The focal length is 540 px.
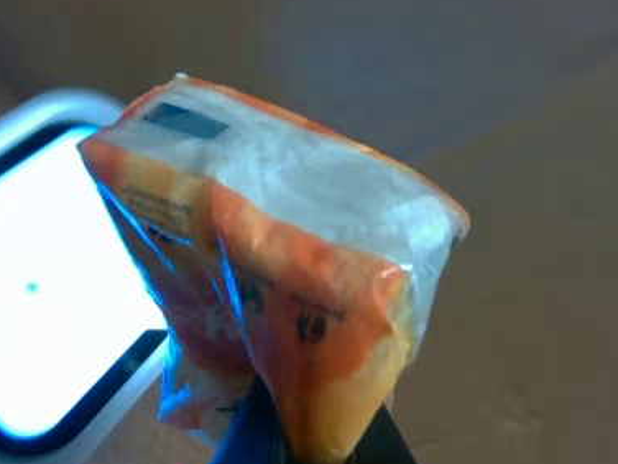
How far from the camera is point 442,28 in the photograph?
0.175 metres

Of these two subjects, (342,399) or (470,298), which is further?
(470,298)

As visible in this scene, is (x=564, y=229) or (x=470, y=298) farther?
(x=470, y=298)

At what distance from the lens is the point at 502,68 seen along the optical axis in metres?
0.174

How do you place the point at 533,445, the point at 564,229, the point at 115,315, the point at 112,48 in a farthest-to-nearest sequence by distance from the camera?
1. the point at 533,445
2. the point at 112,48
3. the point at 564,229
4. the point at 115,315

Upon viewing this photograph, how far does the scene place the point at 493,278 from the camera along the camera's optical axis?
21.9 centimetres

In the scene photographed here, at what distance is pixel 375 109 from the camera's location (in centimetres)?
19.9

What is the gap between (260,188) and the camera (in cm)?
7.4

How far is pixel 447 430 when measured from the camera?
0.279m

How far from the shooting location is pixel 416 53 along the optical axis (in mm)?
182

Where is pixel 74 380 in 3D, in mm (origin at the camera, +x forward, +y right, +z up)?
(155, -66, -42)

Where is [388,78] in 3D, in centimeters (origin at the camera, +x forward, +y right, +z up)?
(19.1, 2.9, 5.6)

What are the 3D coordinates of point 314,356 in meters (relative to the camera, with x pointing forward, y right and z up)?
(0.069, 0.001, -0.016)

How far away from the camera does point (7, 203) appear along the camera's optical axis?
0.152 metres

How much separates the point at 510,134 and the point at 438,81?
3.2cm

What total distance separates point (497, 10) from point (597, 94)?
0.043 meters

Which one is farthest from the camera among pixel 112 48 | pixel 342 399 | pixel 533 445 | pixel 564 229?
pixel 533 445

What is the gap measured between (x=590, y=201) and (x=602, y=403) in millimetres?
102

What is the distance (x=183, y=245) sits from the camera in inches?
3.11

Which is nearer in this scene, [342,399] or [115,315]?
[342,399]

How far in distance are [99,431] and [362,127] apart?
0.444 ft

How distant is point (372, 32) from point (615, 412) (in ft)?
0.637

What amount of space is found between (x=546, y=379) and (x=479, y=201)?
94 mm
